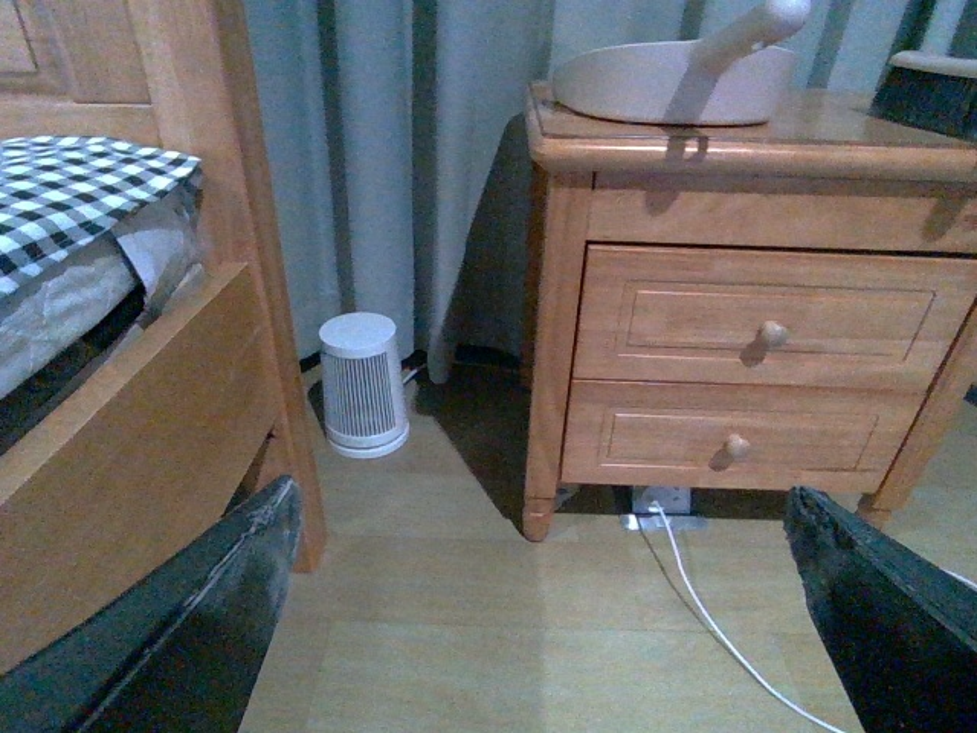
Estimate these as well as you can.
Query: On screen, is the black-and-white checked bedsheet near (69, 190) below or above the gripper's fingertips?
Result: above
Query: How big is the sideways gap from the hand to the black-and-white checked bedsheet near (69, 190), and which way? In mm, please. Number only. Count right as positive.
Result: -264
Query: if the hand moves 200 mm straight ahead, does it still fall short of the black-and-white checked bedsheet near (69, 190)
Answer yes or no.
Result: yes
